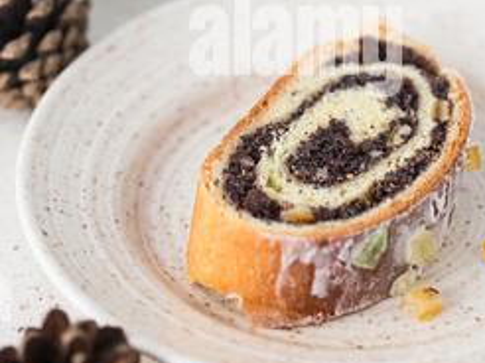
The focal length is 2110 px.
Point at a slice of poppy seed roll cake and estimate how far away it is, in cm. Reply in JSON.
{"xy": [334, 184], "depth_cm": 61.8}
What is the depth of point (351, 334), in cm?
59.0
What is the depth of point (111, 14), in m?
0.758
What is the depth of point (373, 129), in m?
0.642
